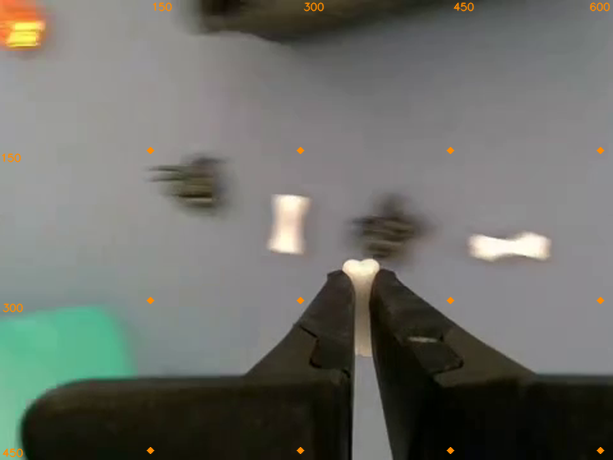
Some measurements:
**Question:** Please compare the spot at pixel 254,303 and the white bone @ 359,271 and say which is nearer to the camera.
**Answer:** The white bone @ 359,271.

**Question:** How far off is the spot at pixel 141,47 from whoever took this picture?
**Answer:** Roughly 19.0 centimetres.

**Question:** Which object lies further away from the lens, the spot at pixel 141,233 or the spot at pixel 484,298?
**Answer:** The spot at pixel 141,233.

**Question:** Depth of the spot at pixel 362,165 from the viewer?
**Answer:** Roughly 17.3 centimetres.

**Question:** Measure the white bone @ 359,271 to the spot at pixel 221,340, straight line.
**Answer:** Roughly 10.5 centimetres.

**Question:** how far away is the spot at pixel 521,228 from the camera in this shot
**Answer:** Roughly 16.3 centimetres.

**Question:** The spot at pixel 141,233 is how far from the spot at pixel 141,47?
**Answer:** Roughly 8.4 centimetres.

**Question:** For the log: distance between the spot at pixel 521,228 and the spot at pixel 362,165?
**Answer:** Roughly 6.8 centimetres.

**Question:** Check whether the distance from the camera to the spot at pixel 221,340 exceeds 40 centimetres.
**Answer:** No.

